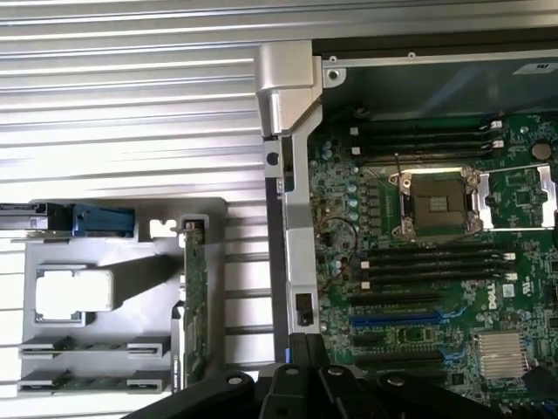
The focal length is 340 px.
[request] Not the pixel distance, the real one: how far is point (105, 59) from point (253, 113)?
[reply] 183 mm.
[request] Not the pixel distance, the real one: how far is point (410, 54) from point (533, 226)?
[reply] 265 mm.
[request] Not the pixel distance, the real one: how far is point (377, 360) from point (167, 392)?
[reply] 226 mm.
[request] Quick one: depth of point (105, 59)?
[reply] 392 mm.
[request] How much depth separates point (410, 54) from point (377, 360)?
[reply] 139 mm.
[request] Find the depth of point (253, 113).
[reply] 389 mm.
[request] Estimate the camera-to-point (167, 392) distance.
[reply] 368 mm.
